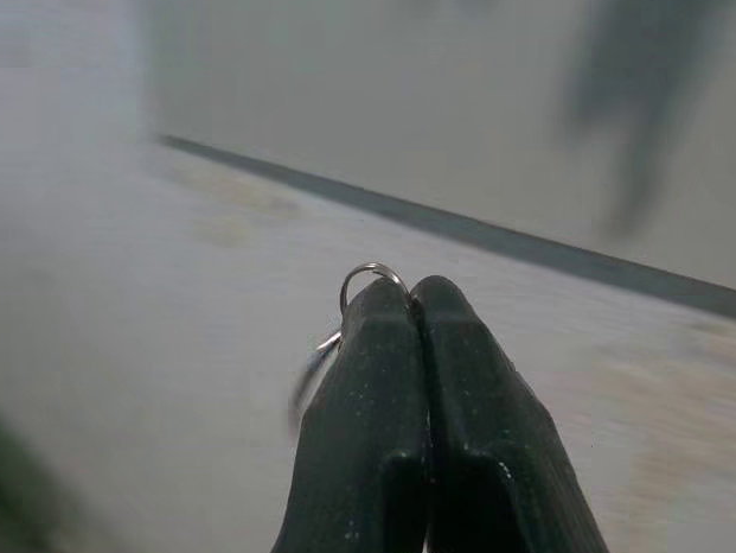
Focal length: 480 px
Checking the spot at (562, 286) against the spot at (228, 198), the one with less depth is the spot at (562, 286).
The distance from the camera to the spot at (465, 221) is 6.7 in.
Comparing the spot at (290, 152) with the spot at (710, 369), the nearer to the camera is the spot at (710, 369).
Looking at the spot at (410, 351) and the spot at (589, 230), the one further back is the spot at (589, 230).
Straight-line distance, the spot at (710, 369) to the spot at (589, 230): 2.2 in.
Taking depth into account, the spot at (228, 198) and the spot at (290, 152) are 2.0 in apart.
